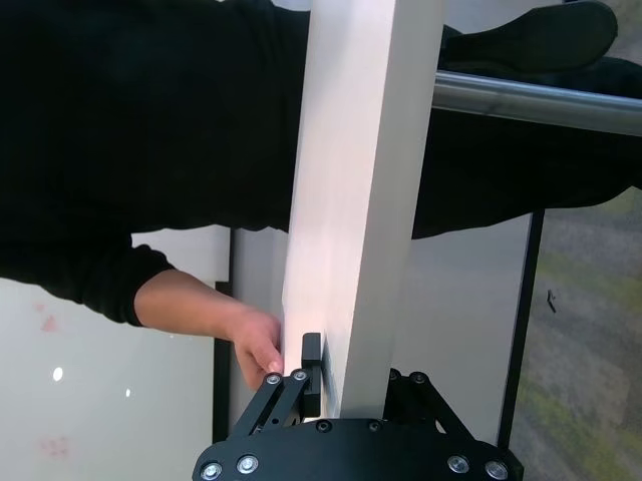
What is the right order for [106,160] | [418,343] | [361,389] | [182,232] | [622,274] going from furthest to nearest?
[418,343]
[182,232]
[622,274]
[106,160]
[361,389]

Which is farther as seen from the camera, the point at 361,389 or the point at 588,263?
the point at 588,263

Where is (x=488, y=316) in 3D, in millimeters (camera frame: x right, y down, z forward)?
(623, 260, 1421)

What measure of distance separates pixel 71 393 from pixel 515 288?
156.2cm

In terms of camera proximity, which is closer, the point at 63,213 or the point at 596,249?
the point at 63,213

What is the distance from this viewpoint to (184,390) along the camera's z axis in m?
1.322

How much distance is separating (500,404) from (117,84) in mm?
1604

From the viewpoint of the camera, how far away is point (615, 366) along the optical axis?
3.306 feet

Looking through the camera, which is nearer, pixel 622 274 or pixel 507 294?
pixel 622 274

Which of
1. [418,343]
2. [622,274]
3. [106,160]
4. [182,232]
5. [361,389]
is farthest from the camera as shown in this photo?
[418,343]

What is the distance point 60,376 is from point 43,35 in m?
1.195

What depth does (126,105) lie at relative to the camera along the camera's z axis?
0.467 m

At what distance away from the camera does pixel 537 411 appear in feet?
4.317

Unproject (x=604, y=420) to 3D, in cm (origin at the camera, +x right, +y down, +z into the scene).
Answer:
(76.5, 46.7, 103.5)

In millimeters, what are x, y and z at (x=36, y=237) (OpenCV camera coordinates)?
(-378, -9, 527)

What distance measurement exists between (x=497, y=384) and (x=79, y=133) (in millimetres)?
1543

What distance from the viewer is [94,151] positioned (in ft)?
1.564

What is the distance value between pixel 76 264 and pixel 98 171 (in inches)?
6.00

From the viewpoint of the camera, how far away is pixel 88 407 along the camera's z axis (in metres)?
1.299

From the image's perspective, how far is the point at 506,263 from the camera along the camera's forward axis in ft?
4.558

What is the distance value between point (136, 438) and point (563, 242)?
60.84 inches

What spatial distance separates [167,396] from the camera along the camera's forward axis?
4.330 ft

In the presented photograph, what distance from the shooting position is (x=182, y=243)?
1220 millimetres
